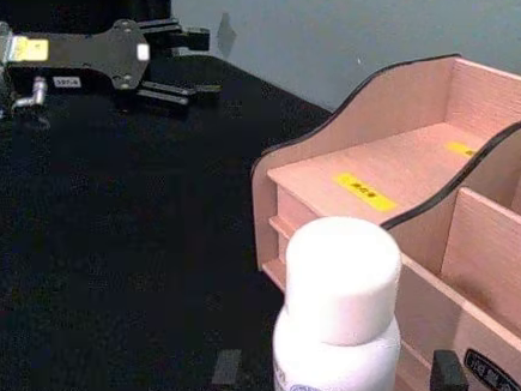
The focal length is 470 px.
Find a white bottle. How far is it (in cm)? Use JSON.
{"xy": [335, 335], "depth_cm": 14.1}
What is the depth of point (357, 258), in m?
0.137
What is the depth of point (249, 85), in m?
0.737
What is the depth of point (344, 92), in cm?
62.4
